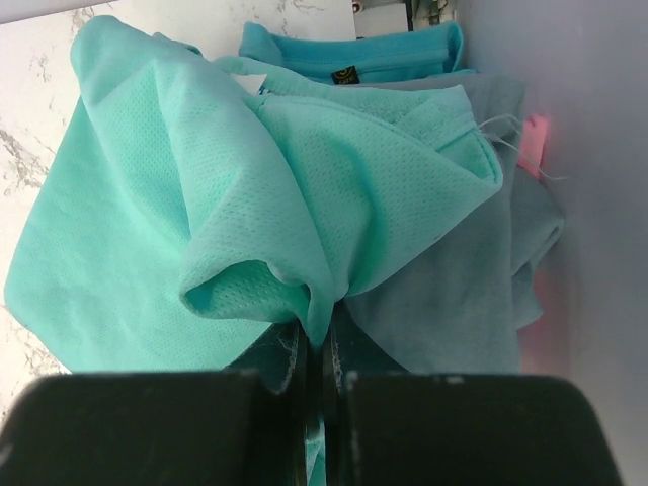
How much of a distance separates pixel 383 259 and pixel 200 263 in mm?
57

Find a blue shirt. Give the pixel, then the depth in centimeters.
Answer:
[354, 56], 25.6 centimeters

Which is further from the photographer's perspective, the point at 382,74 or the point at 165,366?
the point at 382,74

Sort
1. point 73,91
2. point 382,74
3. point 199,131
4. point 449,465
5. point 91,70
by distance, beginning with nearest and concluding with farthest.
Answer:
point 449,465 → point 199,131 → point 91,70 → point 382,74 → point 73,91

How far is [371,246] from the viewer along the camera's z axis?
0.128 m

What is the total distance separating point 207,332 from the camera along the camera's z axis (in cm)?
14.6

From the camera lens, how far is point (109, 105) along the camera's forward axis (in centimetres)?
13.8

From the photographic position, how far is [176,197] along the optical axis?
0.138 meters

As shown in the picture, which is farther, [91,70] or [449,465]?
[91,70]

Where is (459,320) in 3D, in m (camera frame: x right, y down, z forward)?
(0.053, 0.029, 0.151)

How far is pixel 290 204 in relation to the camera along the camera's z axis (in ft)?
0.354

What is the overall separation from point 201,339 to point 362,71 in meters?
0.197

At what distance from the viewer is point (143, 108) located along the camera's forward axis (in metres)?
0.136

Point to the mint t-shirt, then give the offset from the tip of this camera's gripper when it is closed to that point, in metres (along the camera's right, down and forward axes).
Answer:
[254, 203], offset (-0.016, -0.031, -0.045)

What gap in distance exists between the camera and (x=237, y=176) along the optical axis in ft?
0.355

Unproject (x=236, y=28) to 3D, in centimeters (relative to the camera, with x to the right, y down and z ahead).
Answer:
(-6.0, -15.1, 27.5)

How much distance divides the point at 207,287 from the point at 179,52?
88mm

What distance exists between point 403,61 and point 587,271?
0.180 metres

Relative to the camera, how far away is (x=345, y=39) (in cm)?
26.7
